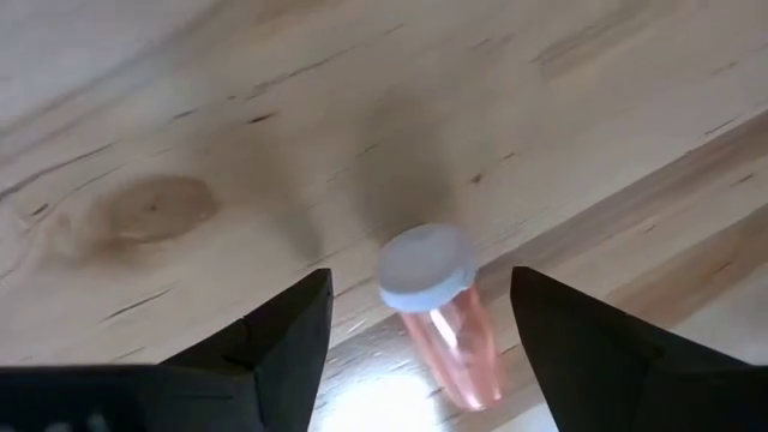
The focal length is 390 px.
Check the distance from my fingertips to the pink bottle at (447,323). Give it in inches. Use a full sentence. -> Measured at the fingertips, my distance to the pink bottle at (447,323) is 0.6 inches.
